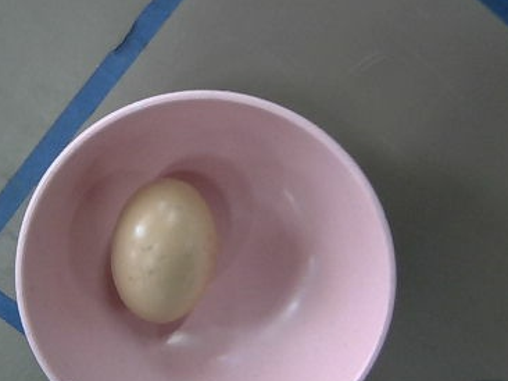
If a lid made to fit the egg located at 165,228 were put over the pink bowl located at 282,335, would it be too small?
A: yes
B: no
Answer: A
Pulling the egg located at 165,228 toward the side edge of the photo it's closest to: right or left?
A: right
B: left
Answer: B
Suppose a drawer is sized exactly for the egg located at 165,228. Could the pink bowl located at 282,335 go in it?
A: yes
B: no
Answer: B
